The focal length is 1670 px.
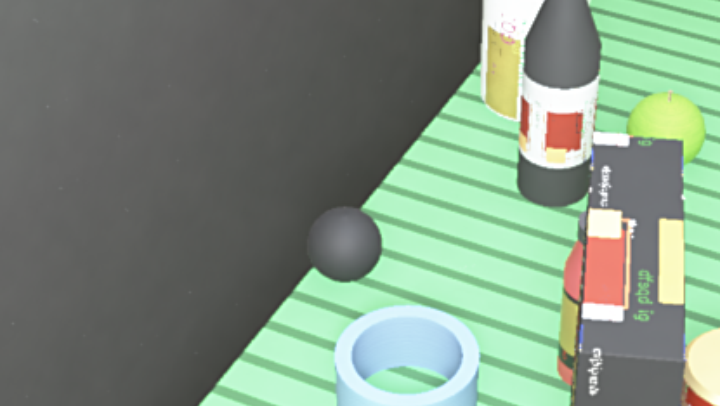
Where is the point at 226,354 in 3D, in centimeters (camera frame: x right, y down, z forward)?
(-14.1, 16.1, 179.1)

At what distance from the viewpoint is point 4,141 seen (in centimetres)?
131.1

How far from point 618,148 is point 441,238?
1.210 ft

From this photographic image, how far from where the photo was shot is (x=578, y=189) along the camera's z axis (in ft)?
4.37

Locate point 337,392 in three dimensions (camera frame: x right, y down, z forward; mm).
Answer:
(-15, 129, 1144)

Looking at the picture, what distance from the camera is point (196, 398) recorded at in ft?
5.76

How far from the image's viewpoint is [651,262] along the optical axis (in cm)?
87.4

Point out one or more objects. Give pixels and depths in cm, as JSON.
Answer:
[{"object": "box", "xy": [625, 358], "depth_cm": 82.1}, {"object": "ball", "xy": [344, 245], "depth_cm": 123.1}]

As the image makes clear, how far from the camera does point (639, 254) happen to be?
34.64 inches

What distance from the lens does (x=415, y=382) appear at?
46.63 inches

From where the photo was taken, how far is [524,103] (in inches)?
50.95

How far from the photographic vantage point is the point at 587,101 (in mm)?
1277
